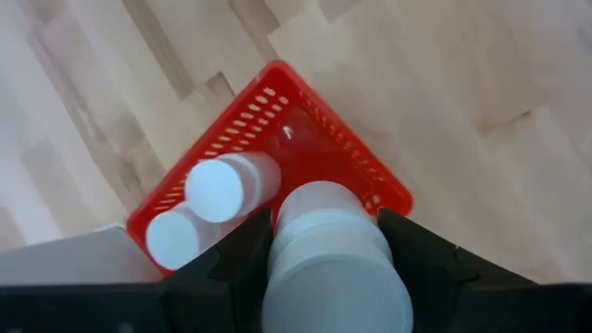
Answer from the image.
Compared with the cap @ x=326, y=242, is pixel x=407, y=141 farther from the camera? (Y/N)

Y

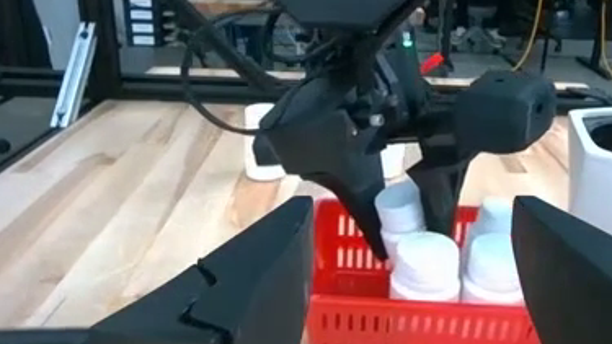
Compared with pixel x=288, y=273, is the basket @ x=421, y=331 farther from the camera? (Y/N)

Y

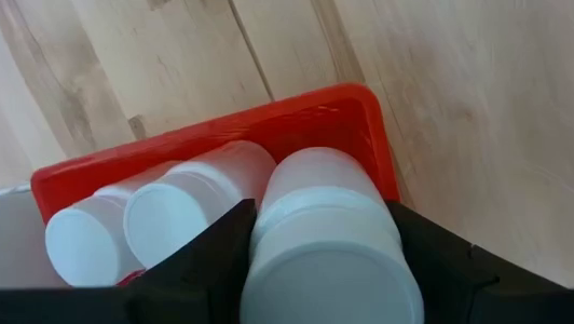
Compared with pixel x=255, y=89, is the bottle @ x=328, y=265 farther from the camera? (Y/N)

N

